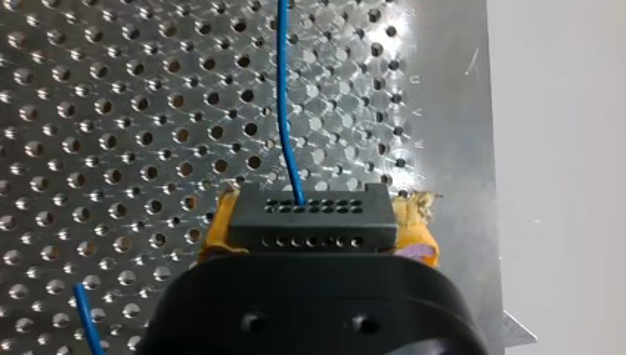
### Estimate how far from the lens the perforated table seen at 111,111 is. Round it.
27 cm.

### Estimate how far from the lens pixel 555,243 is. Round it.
33 cm.

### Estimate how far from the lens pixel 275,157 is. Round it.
28 cm.

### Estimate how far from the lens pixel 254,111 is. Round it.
28 cm.

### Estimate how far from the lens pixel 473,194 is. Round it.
30 cm.

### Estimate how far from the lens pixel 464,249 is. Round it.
30 cm.

